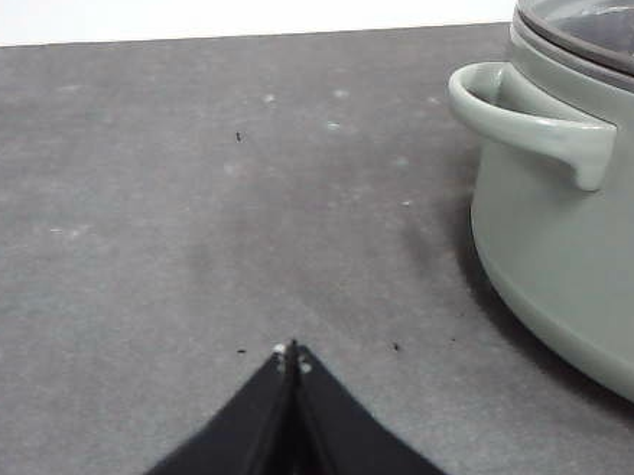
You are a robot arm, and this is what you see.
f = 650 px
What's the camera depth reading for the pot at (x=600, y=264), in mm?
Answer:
Looking through the camera, the pot at (x=600, y=264) is about 243 millimeters away.
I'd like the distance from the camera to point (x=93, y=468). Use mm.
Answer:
The photo places point (x=93, y=468) at a depth of 253 millimeters.
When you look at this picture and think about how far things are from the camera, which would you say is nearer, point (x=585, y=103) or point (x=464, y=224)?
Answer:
Of the two, point (x=585, y=103) and point (x=464, y=224), the one nearest the camera is point (x=585, y=103).
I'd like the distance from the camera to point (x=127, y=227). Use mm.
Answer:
In this image, the depth of point (x=127, y=227) is roughly 401 millimeters.
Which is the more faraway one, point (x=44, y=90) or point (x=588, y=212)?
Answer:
Between point (x=44, y=90) and point (x=588, y=212), the more distant from the lens is point (x=44, y=90).
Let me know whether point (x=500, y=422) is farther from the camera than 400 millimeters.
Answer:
no
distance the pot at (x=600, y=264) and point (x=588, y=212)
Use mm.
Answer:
The direct distance between the pot at (x=600, y=264) and point (x=588, y=212) works out to 20 millimeters.
